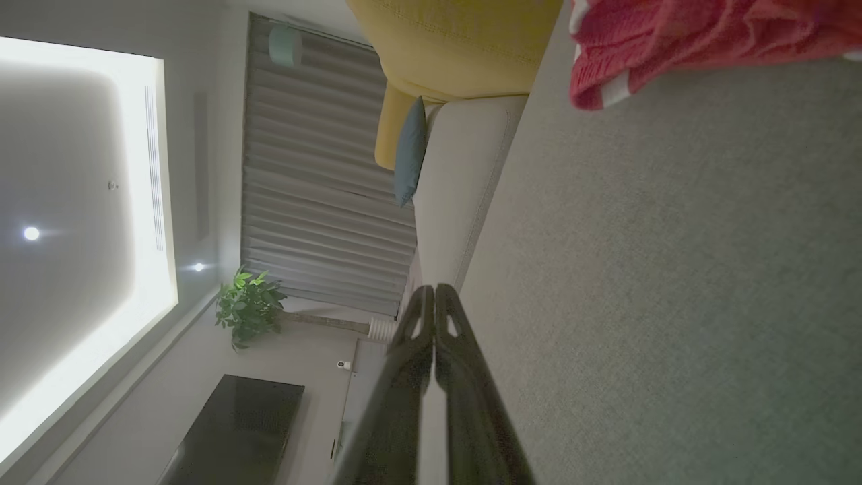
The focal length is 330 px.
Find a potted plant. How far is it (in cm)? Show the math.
Position in the image: (250, 298)
Edge pixels: (245, 348), (254, 278)
Span in the image = √((254 − 245)² + (348 − 278)²) = 71 px
Physical span ≈ 73.8 cm
Depth = focal length × physical span / span in the image = 330 × 73.8 / 71 = 343.0 cm
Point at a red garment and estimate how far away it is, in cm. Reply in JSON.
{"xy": [722, 36], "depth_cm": 11.1}
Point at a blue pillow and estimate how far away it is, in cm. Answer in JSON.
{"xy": [414, 130], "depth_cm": 169.4}
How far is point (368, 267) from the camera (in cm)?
428.3
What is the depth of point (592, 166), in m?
0.22
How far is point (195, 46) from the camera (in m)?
2.84
